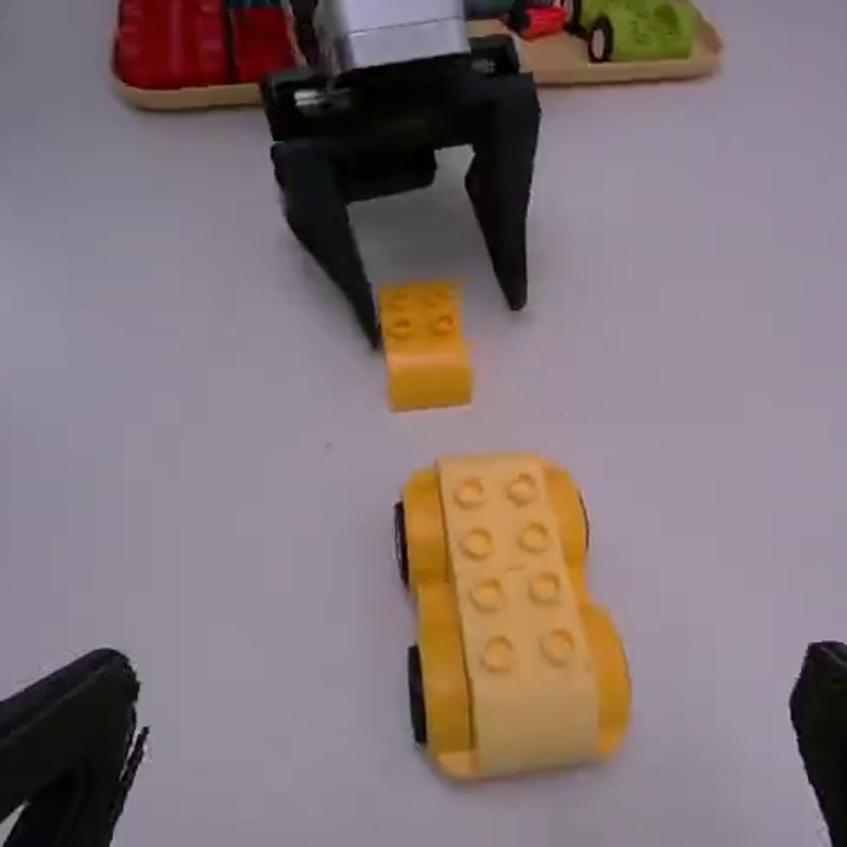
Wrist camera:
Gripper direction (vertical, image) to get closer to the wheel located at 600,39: up.
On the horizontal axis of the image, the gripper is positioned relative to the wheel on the left.
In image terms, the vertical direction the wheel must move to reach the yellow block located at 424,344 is down.
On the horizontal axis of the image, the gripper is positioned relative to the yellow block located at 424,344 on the right.
